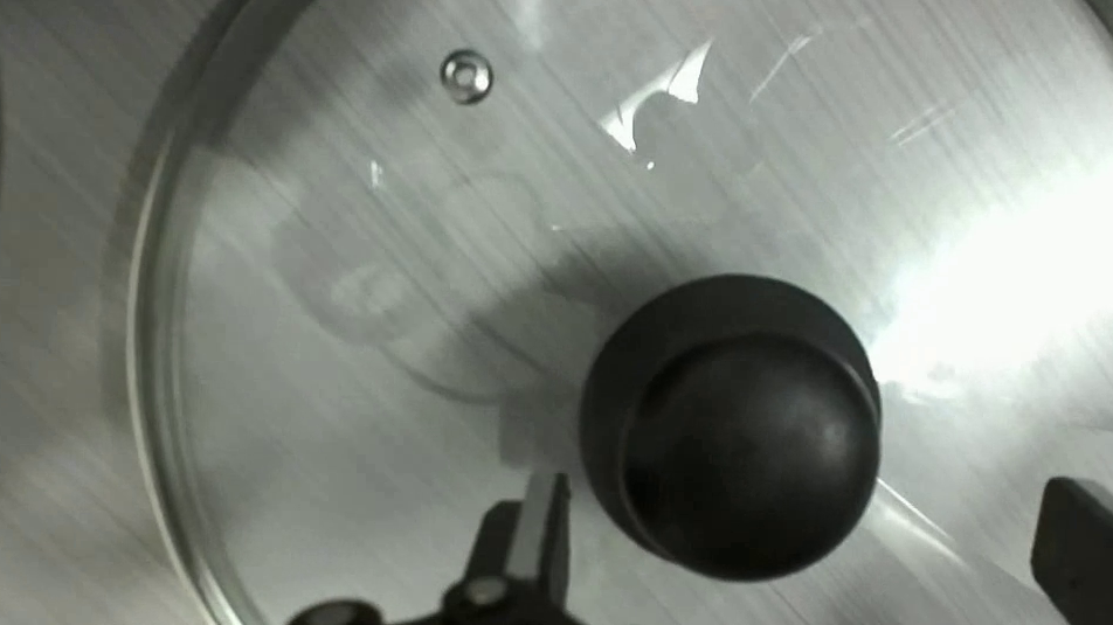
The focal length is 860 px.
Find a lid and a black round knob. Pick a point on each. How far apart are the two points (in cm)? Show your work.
Lid: pixel (478, 160), depth ≈ 19.1 cm
Black round knob: pixel (727, 403), depth ≈ 15.3 cm
Difference in the image plane ≈ 7.5 cm
Depth difference = 19.1 − 15.3 = 3.8 cm
Total distance = √(difference in the image plane² + depth difference²) = √(7.5² + 3.8²) = 8.4 cm
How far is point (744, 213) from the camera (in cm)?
19.6
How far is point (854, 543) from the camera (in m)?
0.217
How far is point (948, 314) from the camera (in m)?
0.204
